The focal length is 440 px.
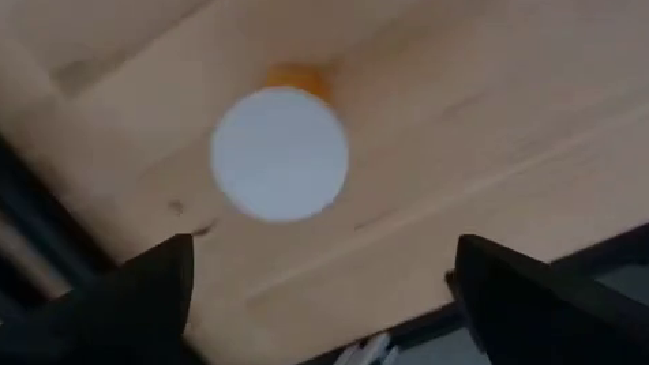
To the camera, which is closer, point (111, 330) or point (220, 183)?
point (111, 330)

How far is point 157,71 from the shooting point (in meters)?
0.195

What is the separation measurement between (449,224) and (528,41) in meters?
0.093

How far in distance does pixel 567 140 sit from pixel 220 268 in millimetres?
187

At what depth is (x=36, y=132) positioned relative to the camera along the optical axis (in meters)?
0.207

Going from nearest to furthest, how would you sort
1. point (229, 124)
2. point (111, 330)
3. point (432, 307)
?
point (111, 330) → point (229, 124) → point (432, 307)

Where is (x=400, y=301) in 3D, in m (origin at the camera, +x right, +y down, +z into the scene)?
(0.042, 0.068, 0.254)

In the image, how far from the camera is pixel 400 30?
18.9cm

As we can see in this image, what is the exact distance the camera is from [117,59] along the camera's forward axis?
19.2 cm

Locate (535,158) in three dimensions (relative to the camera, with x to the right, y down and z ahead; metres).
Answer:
(0.099, -0.011, 0.216)

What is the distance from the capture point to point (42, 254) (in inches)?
8.66

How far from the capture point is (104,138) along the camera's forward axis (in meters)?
0.209

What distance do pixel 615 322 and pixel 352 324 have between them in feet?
0.676

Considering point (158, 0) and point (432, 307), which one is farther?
point (432, 307)

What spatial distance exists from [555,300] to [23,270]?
257 millimetres

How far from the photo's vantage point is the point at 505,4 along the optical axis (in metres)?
0.185

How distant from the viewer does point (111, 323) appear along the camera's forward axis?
6.3 cm
